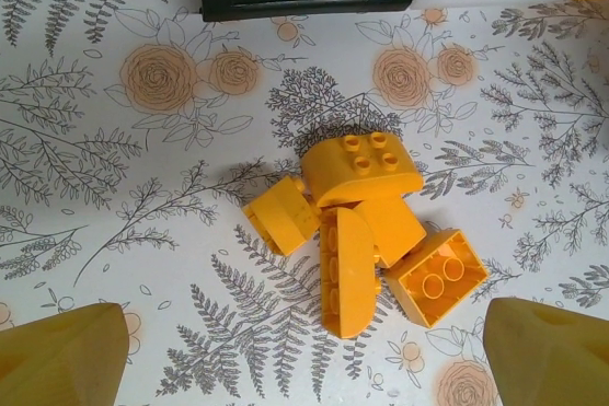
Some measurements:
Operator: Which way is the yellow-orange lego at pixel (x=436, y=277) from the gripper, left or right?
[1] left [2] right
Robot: [2] right
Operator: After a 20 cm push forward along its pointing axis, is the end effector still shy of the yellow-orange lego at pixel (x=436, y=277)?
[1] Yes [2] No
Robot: [2] No
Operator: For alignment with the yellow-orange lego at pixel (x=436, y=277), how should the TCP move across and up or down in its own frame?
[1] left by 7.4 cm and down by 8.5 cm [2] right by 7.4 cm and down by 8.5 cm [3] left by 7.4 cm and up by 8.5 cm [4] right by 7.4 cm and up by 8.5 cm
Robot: [2] right by 7.4 cm and down by 8.5 cm
